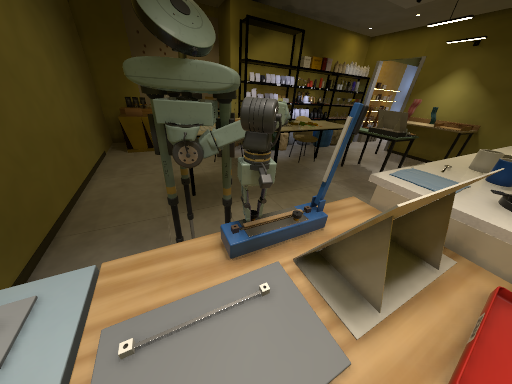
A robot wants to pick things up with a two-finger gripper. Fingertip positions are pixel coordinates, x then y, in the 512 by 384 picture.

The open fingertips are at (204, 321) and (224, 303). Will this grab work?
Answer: No

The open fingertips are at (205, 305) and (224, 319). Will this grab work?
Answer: No

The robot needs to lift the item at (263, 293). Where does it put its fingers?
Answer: [[204, 307], [208, 324]]

